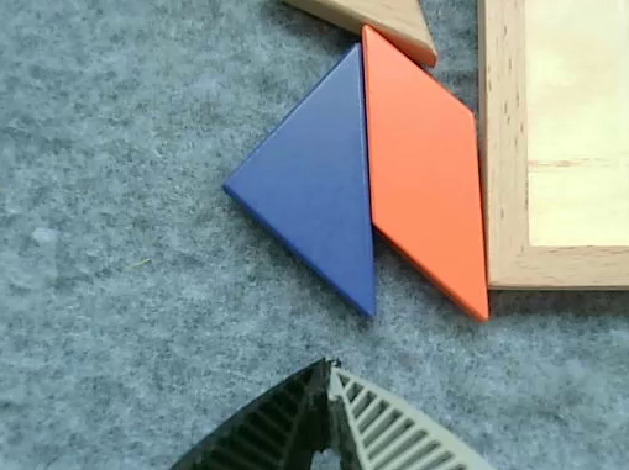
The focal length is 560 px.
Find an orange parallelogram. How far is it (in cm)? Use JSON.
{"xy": [426, 206], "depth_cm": 12.7}
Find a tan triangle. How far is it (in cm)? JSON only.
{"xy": [399, 19], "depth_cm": 13.2}
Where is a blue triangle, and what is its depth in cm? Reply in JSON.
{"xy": [303, 181], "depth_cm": 12.7}
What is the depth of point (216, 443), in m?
0.098
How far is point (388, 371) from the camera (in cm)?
13.2
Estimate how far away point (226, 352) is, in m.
0.134
